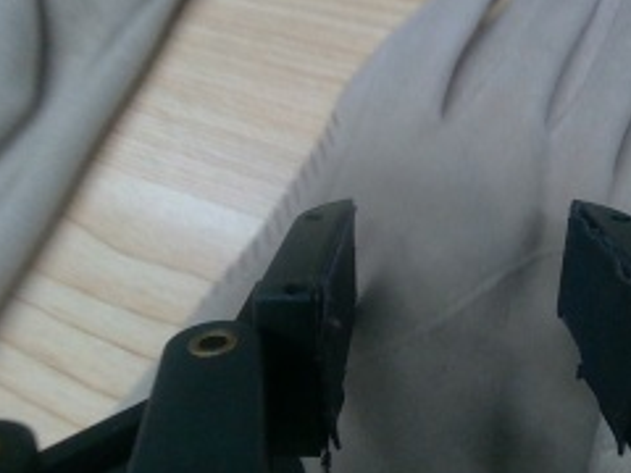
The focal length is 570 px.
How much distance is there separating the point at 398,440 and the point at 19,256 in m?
0.102

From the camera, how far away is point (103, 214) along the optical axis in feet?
0.486

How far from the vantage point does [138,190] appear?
15.0cm

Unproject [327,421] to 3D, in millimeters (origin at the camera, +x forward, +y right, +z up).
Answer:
(73, 2, -23)

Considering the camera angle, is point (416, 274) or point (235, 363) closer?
point (235, 363)

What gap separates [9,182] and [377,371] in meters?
0.111

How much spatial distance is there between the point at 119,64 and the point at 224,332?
0.125 metres

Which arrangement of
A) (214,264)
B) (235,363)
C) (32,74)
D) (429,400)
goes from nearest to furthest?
(235,363), (429,400), (214,264), (32,74)

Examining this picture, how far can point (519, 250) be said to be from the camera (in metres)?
0.101

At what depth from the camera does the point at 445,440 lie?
0.293ft

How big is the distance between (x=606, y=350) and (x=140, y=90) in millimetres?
141

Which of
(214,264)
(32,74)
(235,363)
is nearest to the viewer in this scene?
(235,363)

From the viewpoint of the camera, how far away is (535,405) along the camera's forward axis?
89 mm

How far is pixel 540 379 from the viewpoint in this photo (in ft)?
0.296

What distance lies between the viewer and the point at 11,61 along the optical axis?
15.3 centimetres

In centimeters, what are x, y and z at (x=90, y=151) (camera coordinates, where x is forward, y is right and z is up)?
(15.8, -5.8, 2.2)

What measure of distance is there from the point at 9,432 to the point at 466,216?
0.247 feet

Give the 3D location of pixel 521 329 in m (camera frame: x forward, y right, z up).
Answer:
(0.095, 0.036, -0.016)

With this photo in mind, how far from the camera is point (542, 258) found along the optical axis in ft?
0.329

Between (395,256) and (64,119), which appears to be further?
(64,119)

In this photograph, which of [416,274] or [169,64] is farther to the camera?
[169,64]

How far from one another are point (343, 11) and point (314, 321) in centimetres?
13.0

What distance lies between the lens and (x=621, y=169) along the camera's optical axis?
0.109 m
